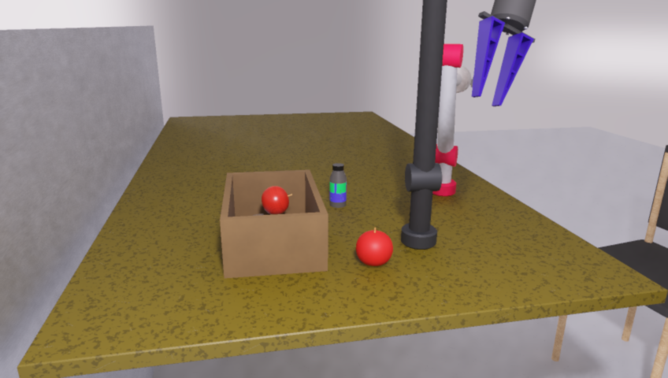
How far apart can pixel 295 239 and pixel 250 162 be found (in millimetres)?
825

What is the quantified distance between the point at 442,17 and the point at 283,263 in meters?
0.56

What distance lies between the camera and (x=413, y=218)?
104.6 cm

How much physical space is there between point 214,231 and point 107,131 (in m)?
0.52

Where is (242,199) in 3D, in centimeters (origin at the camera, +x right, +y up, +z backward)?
(-22.3, -2.6, -117.9)

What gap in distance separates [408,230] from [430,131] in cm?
22.5

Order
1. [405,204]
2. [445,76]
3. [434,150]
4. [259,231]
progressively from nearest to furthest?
[259,231]
[434,150]
[445,76]
[405,204]

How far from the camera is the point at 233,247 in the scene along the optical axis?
0.91m

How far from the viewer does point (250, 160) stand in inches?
67.89

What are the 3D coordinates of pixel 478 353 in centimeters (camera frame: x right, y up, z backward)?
(58.7, -67.1, -196.8)

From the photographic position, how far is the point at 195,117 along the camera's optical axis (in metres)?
2.49

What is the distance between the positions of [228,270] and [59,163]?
42.1 cm

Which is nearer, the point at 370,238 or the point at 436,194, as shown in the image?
the point at 370,238

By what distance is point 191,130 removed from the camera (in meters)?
2.20

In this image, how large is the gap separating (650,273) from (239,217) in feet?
4.92

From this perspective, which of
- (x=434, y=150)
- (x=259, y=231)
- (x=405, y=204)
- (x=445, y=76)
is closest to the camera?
(x=259, y=231)

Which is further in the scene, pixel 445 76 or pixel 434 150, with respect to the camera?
pixel 445 76

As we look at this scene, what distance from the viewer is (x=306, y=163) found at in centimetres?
169.1

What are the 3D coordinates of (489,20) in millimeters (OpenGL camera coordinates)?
(217, 235, -676)

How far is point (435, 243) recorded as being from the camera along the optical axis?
105.9cm

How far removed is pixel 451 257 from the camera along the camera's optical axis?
101.6cm

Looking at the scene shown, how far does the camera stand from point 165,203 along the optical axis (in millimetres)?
1304

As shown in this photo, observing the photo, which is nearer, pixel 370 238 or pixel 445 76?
pixel 370 238
